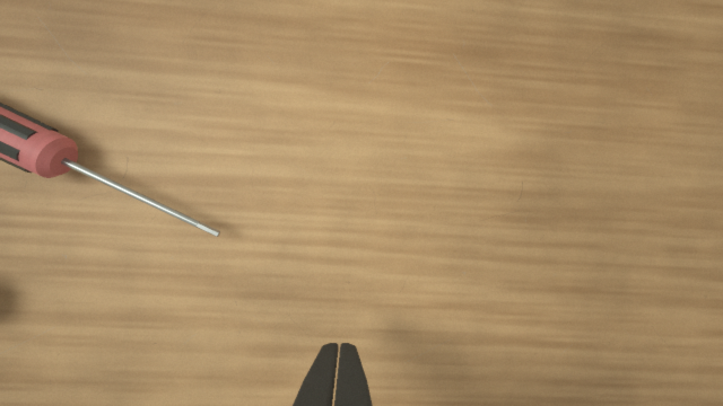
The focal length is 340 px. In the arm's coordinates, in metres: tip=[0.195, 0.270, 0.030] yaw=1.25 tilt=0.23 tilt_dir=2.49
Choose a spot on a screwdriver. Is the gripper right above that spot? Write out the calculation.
Screwdriver: at (60, 156)
Spot straight below the gripper: (339, 310)
Gap right in the image ≈ -0.118 m
Gap up in the image ≈ 0.076 m
Image right, in the arm's axes = (cos(yaw), sin(yaw)) = (cos(1.25), sin(1.25)) = (0.315, 0.949)
Image up, in the arm's axes = (-sin(yaw), cos(yaw)) = (-0.949, 0.315)
Move = gap right * image right + gap up * image up = -0.118 * (0.315, 0.949) + 0.076 * (-0.949, 0.315) = (-0.109, -0.088) m
Goal = tip + move = (0.195, 0.270) + (-0.109, -0.088) = (0.086, 0.182) m
Distance to move = sqrt((-0.109)^2 + (-0.088)^2) = 0.140 m
Lined up (within 0.02 m)? 0.140 >= 0.02, so no
